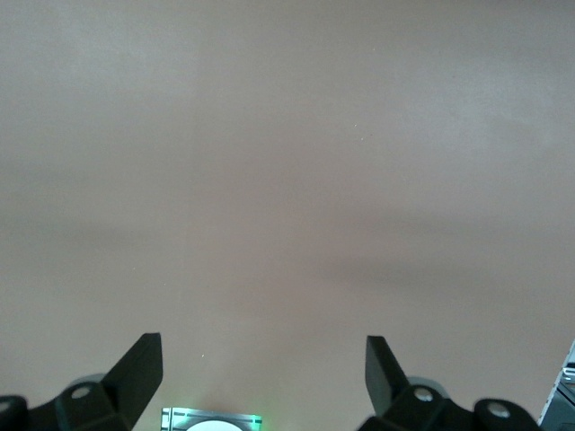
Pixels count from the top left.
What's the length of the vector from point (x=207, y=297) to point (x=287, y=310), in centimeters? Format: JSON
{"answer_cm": 14.3}
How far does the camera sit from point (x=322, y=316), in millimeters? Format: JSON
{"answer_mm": 627}
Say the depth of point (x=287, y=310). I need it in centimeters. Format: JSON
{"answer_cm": 62.1}
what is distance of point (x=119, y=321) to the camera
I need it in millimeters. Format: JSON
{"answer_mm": 616}
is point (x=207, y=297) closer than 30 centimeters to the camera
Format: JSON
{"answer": false}
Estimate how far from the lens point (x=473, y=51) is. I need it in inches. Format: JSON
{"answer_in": 20.4}
